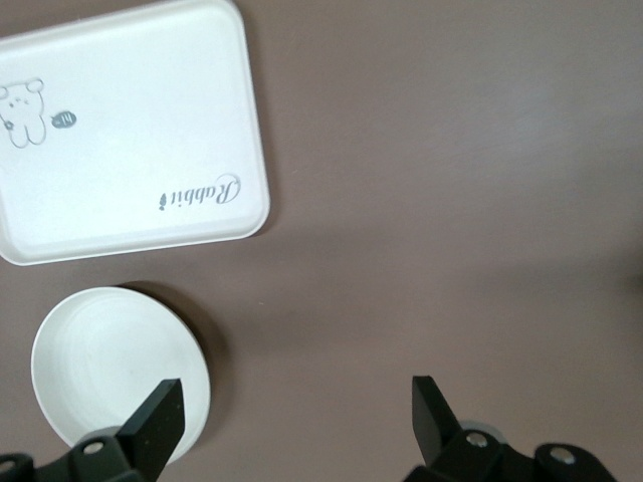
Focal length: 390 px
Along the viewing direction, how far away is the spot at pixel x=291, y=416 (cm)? 40.1 cm.
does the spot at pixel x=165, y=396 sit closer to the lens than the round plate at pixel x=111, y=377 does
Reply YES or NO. YES.
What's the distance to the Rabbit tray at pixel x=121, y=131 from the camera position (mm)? 378 mm.
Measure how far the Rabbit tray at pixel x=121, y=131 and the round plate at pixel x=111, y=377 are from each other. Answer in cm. 26.3 cm.
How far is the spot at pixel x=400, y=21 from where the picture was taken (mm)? 331 mm.
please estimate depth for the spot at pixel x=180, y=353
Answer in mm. 404 mm.
